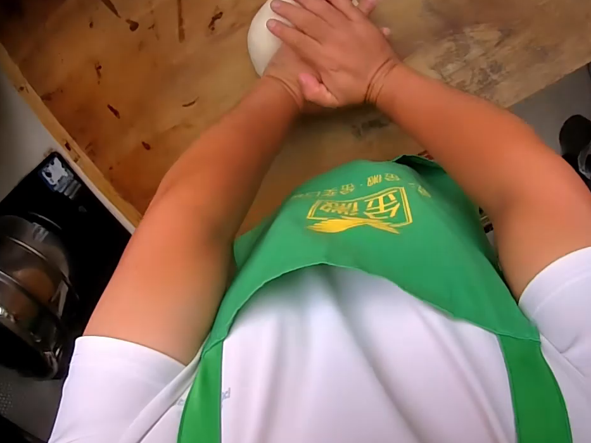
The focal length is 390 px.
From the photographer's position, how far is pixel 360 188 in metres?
0.40

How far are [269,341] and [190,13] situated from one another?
433 mm

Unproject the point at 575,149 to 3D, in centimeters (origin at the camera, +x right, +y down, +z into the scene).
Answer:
(120.6, -26.1, 135.1)

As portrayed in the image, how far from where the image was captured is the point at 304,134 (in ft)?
1.88

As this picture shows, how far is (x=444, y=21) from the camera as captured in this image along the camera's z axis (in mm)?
466

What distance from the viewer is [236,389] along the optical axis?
198 mm

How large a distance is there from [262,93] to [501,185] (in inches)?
10.72

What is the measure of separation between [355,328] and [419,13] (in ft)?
1.45

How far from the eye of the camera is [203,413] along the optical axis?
192 millimetres

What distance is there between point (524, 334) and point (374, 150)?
441mm

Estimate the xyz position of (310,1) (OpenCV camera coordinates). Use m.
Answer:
(0.016, -0.247, 0.392)

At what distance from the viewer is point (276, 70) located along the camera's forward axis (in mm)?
444

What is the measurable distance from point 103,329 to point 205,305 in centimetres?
7.6

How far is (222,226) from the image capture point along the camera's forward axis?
31.5 centimetres

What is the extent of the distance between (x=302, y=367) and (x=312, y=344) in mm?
17

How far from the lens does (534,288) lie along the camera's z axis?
21.5 cm

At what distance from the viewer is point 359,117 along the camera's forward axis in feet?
1.85

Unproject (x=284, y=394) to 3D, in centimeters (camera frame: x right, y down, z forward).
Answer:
(-0.6, 9.1, 19.0)
